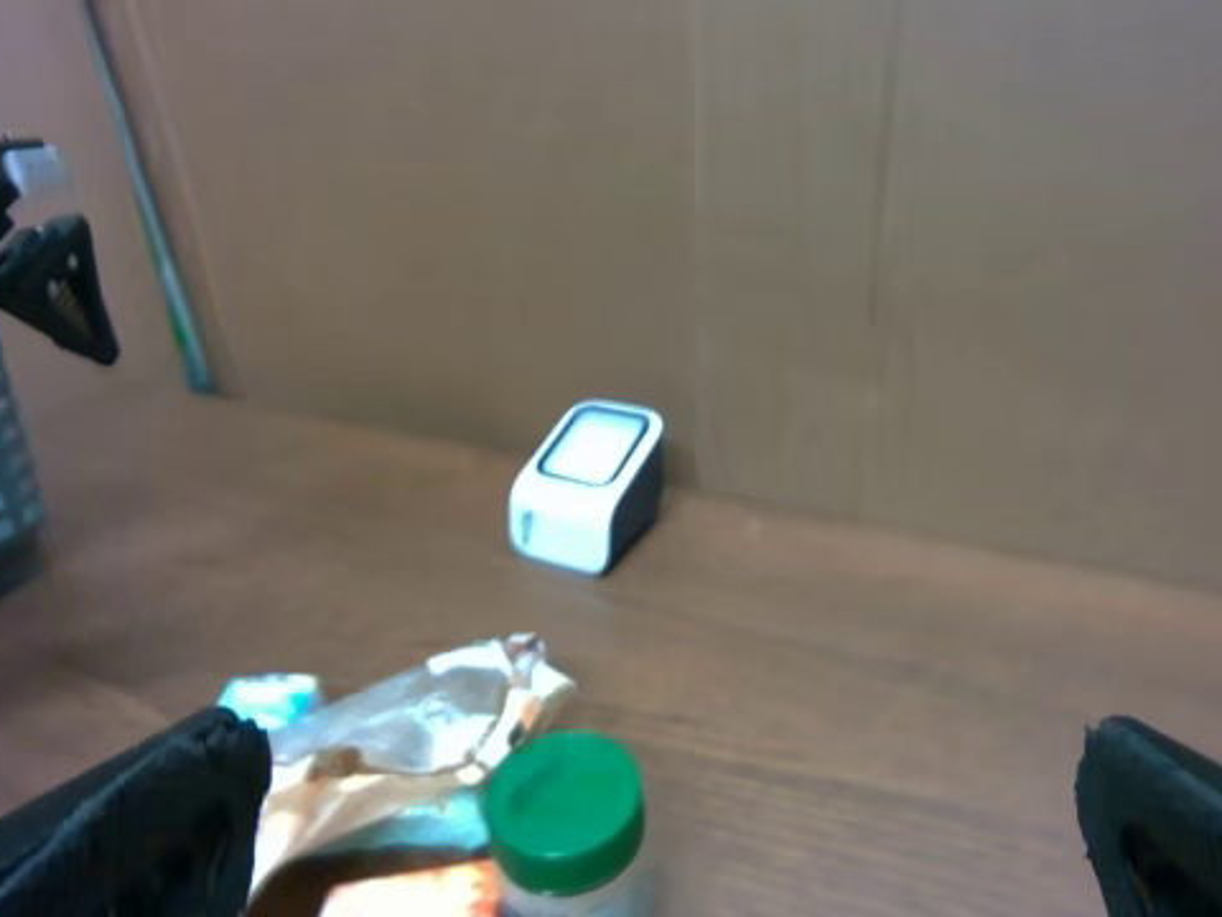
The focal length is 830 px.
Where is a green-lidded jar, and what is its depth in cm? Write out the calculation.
Pixel: (568, 785)
Edge pixels: (487, 824), (642, 824)
Span in the image = 642 - 487 = 155 px
Actual span: about 6.2 cm
Distance from the camera = focal length * actual span / span in the image = 830 * 6.2 / 155 = 33.2 cm
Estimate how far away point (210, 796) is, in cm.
8.5
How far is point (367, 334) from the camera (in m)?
0.878
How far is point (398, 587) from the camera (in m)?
0.623
